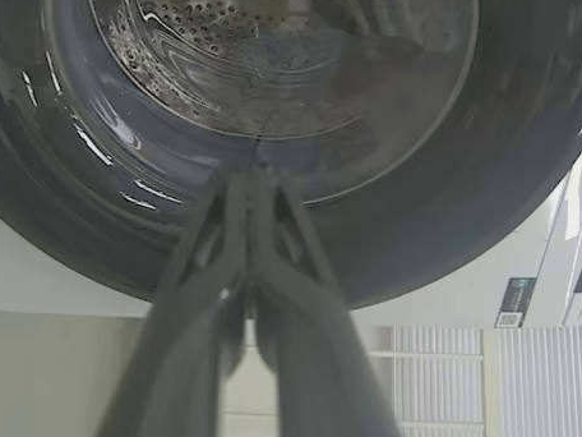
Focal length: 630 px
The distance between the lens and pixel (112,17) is 473 mm.
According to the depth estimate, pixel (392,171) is 497 mm from the camera.
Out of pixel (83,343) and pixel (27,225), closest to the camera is pixel (27,225).
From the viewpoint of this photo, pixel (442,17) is 436 mm away.
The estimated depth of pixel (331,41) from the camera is 473 mm.
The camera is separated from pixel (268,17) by 469 mm.
